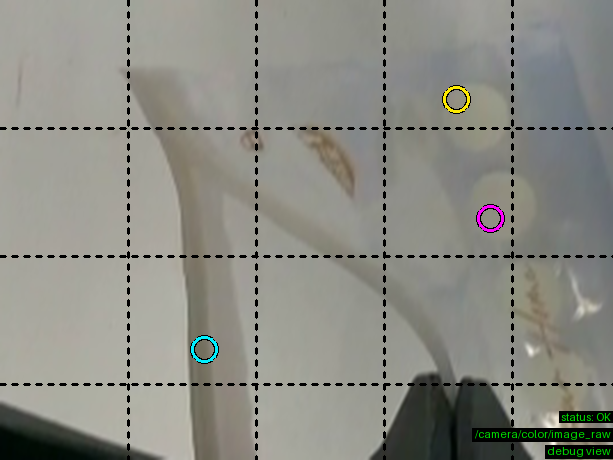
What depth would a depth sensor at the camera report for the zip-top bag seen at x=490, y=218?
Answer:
It's roughly 9.9 in from the lens.
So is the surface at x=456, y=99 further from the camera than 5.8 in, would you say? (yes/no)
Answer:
yes
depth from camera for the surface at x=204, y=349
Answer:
Depth: 12.1 in.
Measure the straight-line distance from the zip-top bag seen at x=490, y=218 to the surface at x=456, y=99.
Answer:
approx 1.4 in
